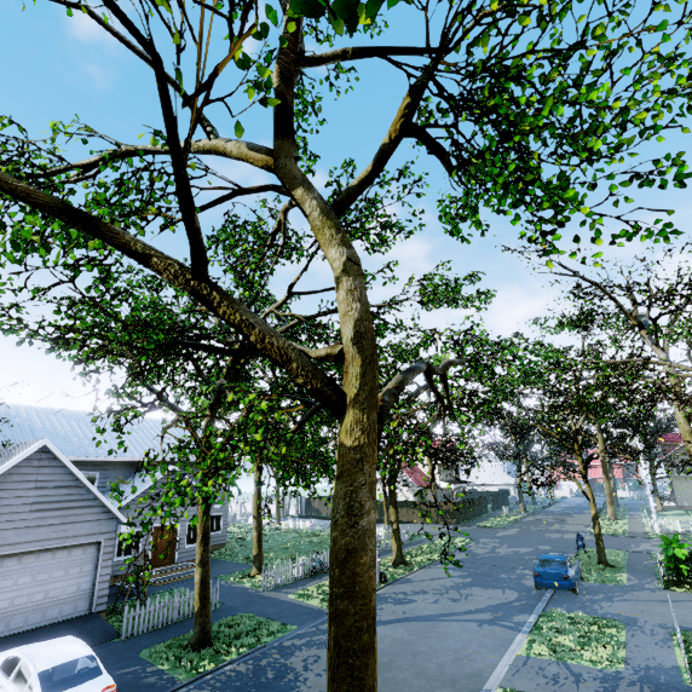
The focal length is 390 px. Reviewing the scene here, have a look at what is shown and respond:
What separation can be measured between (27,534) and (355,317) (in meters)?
15.4

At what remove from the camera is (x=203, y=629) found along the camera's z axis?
1227 cm

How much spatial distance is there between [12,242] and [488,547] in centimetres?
3208

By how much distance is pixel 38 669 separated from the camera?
8323 mm

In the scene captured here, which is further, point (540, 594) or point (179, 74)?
point (540, 594)

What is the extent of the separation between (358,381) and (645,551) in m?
33.0

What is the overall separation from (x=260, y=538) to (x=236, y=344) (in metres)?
11.8

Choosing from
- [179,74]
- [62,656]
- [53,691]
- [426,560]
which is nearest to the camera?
[179,74]

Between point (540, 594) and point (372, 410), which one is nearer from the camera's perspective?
point (372, 410)

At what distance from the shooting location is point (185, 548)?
72.6ft

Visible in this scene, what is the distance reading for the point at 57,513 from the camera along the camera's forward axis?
1352cm

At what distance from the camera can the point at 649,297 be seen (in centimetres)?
3853

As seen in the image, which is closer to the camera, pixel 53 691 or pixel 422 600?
pixel 53 691

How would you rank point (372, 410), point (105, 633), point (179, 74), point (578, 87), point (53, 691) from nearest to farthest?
1. point (179, 74)
2. point (372, 410)
3. point (578, 87)
4. point (53, 691)
5. point (105, 633)

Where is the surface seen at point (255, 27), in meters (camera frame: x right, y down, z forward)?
(-0.54, -1.88, 2.37)

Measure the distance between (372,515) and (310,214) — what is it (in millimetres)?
3521

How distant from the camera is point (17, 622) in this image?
1209cm

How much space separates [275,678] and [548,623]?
392 inches

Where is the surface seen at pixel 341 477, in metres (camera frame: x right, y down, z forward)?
(-0.04, 1.25, 3.61)

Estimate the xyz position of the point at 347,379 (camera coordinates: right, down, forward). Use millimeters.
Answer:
(14, 362, 4071)

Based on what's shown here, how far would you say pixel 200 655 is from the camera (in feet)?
38.7

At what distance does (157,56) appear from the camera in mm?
2523

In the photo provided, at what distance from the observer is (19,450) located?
13506 mm
